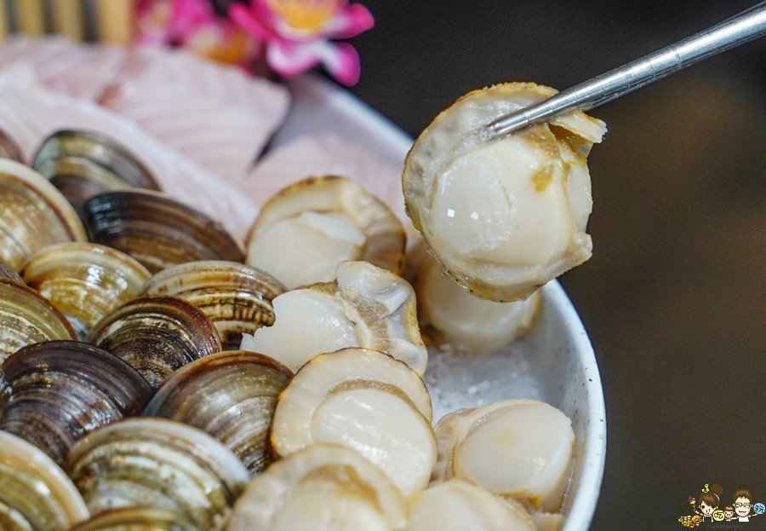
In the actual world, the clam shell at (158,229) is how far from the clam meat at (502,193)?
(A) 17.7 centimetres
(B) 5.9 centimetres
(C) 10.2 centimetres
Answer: C
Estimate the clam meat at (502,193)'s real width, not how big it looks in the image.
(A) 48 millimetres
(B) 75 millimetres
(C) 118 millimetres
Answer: A
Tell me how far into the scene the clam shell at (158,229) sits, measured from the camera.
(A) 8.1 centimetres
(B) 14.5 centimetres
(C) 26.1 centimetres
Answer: C
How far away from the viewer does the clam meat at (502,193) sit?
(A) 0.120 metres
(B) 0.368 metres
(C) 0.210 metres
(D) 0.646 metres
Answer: C
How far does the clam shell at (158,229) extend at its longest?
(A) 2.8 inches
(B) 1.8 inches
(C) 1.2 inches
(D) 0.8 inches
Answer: B
